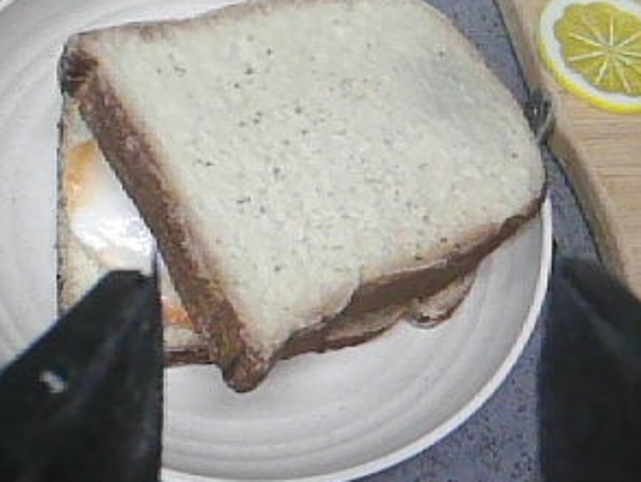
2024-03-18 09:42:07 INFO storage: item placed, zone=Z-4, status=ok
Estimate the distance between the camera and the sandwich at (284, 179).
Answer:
Approximately 30.4 cm.
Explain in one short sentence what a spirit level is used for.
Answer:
A spirit level is used to check whether a surface is perfectly horizontal or vertical.
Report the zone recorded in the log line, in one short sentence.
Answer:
The zone recorded is Z-4.
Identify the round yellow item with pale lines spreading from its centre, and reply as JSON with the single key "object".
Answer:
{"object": "lemon slice"}
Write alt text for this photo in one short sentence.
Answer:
A gripper reaches over a sandwich on a white plate, beside a wooden board with a lemon slice.
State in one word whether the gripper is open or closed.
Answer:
Open
